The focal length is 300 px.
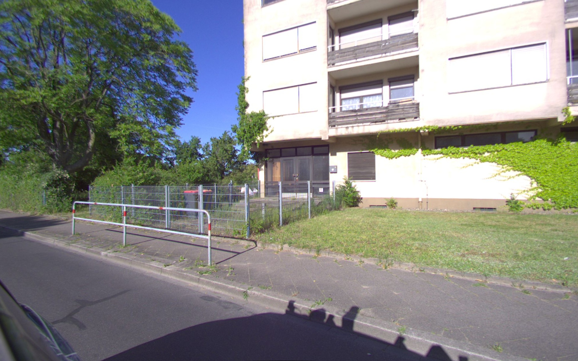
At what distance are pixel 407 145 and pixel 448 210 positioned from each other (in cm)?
320

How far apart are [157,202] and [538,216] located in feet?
42.8

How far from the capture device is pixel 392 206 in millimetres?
13470

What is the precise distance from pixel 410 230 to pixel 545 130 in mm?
8051

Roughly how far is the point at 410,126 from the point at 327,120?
357cm

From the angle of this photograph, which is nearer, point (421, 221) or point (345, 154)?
point (421, 221)

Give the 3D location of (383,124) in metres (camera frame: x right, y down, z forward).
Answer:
(4.18, -2.25, 12.67)

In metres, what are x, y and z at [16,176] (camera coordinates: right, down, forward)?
(-14.76, -0.15, 16.54)

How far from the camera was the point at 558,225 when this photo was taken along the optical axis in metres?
8.06

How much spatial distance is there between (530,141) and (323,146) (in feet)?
29.8

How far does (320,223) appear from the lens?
9.24m

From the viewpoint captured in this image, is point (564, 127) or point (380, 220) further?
point (564, 127)

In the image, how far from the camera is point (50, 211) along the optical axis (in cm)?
1435

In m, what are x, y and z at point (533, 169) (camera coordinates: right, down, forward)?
(9.45, -0.36, 11.40)

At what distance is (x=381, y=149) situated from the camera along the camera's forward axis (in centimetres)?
1393

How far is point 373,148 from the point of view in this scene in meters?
14.1

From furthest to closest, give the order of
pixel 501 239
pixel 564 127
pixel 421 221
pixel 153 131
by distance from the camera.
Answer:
pixel 153 131 > pixel 564 127 > pixel 421 221 > pixel 501 239

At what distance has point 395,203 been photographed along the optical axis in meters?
13.5

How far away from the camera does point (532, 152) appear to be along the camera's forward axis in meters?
11.4

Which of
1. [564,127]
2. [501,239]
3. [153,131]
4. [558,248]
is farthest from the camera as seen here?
[153,131]

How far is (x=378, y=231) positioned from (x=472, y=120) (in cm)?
692

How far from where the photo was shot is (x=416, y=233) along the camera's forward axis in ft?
23.2

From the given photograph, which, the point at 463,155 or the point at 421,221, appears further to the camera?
the point at 463,155
